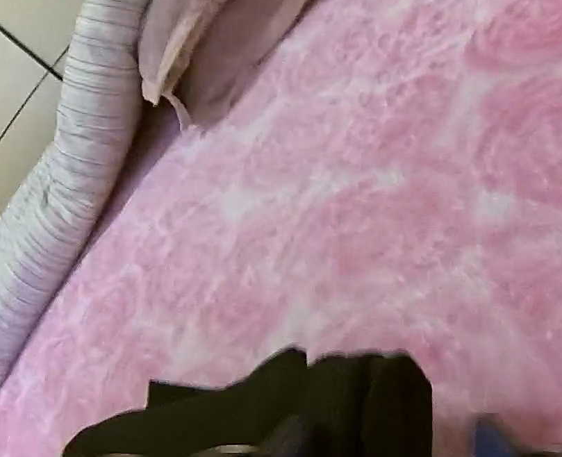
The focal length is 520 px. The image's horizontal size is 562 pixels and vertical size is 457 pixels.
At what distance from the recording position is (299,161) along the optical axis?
441 mm

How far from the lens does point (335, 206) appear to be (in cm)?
35.9

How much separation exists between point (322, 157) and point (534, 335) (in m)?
0.256

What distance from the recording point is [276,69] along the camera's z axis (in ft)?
2.036

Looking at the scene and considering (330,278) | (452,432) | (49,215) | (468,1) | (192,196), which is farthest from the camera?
(49,215)

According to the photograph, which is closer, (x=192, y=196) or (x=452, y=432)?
(x=452, y=432)

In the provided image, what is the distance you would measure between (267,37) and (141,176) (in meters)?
0.276

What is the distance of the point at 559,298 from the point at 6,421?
81.1 cm

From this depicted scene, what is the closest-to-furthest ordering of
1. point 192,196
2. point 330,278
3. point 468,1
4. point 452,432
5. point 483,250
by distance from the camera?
point 452,432
point 483,250
point 330,278
point 468,1
point 192,196

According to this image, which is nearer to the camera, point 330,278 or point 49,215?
point 330,278

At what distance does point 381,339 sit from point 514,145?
0.128 meters

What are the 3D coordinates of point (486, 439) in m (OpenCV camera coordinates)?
(0.044, 0.046, 0.101)

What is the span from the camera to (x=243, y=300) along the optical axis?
38.2 cm

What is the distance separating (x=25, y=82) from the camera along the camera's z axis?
183.4 centimetres

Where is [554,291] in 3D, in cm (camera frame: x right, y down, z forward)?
(11.3, 2.4, 19.3)

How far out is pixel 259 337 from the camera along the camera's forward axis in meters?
0.338

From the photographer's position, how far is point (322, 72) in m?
0.520

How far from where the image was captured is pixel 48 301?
2.569 feet

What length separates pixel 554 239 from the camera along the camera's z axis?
208mm

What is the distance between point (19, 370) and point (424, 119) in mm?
747

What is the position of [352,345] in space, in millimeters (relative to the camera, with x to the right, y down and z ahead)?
(37, 62, 267)

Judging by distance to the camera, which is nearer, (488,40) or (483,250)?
(483,250)

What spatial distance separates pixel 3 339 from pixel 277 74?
1.979ft
